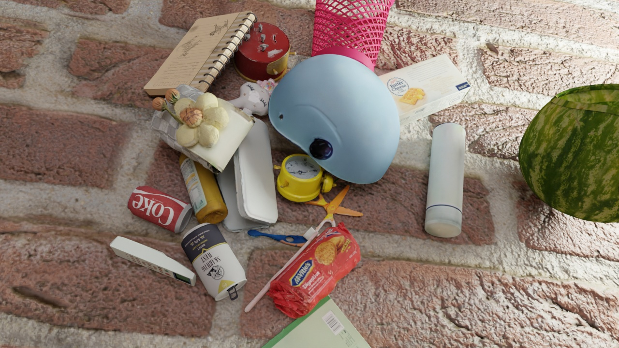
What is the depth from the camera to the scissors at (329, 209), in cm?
81.8
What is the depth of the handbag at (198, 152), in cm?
73.0
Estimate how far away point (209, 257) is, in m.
0.680
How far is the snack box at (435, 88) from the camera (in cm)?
96.1
